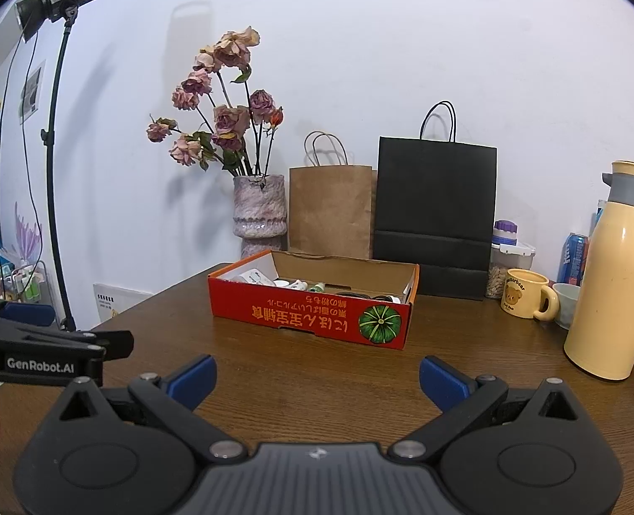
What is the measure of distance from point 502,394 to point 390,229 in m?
0.59

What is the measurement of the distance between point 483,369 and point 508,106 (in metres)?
0.64

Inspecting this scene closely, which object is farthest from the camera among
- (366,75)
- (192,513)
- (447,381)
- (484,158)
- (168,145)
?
(168,145)

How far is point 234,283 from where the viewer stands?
0.49 meters

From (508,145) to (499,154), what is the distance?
0.116 feet

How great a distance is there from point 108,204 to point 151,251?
1.006ft

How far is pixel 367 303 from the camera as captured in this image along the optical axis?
0.42 meters

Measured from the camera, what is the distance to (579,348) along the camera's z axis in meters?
0.33

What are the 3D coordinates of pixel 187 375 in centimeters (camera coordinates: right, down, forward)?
(-4.7, 4.1, 9.9)

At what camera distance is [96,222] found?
42.11 inches

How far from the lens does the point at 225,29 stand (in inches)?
29.35

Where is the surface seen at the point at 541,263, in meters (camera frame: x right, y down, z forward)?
(0.587, 0.002, 0.662)

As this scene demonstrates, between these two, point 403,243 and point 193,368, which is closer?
point 193,368

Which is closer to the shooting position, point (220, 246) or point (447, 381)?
point (447, 381)

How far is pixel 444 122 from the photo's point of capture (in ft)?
2.18

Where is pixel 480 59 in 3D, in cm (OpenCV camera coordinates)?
(40.4, -51.0, 58.8)

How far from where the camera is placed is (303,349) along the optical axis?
0.42 meters

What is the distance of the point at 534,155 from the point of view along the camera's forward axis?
610 mm

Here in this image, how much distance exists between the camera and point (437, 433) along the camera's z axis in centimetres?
5.8

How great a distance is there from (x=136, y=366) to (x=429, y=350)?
415mm

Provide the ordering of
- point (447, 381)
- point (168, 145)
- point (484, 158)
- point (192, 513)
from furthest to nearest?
1. point (168, 145)
2. point (484, 158)
3. point (447, 381)
4. point (192, 513)

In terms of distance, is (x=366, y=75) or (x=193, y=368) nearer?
(x=193, y=368)

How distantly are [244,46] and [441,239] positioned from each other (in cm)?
54.5
